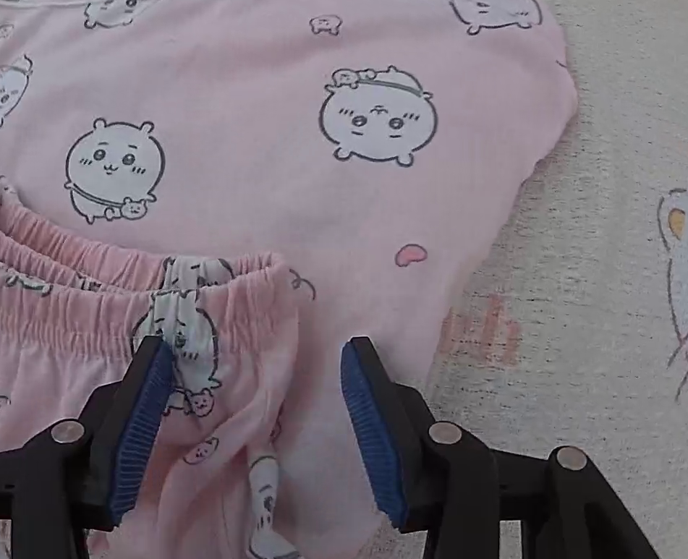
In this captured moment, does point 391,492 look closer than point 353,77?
Yes

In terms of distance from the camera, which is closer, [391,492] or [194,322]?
[391,492]

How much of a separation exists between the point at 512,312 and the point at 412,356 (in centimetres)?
3.6

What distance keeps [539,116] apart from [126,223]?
5.82 inches

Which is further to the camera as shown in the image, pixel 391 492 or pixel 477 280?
pixel 477 280

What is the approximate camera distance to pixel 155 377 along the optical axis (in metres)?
0.095

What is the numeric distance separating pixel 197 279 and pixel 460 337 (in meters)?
0.079

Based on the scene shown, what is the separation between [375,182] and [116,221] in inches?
3.30

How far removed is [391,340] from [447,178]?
0.053 meters

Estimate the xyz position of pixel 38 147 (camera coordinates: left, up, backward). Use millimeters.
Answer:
(112, 49, -132)

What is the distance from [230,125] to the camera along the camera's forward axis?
5.37 inches

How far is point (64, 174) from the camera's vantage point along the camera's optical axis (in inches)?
5.16

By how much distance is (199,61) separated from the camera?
139 millimetres

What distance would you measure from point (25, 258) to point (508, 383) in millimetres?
156

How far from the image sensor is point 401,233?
13.2 centimetres

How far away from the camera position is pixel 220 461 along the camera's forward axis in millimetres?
106

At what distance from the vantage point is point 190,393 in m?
0.108

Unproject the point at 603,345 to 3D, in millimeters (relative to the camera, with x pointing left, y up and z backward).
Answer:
(-90, -23, -132)

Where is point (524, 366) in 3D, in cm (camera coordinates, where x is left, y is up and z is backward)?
(-5.7, -2.7, -13.0)

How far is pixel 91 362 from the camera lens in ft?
0.367

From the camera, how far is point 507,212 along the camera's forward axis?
0.137 metres
